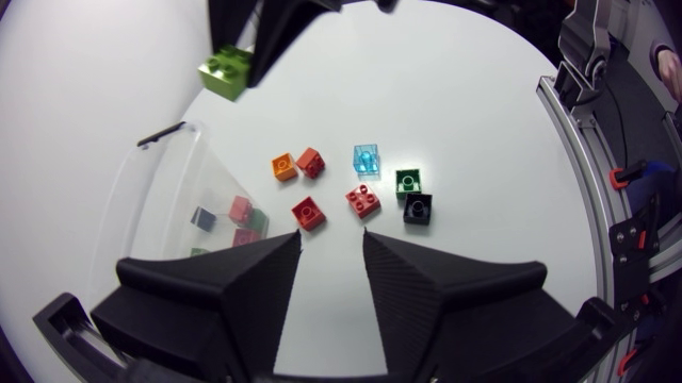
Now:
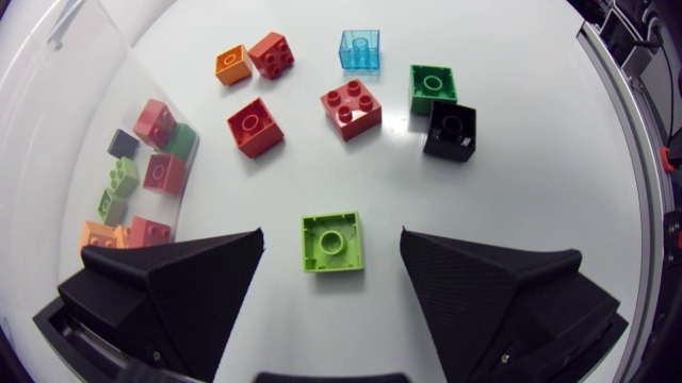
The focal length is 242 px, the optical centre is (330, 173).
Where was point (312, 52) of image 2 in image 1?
[336, 158]
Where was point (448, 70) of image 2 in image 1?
[417, 171]
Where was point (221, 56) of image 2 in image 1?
[275, 161]
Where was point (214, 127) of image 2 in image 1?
[278, 211]
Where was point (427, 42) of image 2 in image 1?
[410, 143]
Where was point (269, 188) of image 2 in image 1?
[319, 248]
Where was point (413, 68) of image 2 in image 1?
[397, 172]
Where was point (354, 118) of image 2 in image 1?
[364, 208]
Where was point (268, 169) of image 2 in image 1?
[318, 238]
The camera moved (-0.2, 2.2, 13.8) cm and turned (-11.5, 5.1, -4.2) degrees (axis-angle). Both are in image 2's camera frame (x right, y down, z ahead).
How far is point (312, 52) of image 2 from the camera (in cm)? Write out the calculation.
Match in image 1: (336, 158)
Lens distortion: too large to triangulate
Estimated depth: about 21.0 cm
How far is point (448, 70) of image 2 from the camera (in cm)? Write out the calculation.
Match in image 1: (417, 171)
Lens distortion: too large to triangulate
Estimated depth: about 15.0 cm
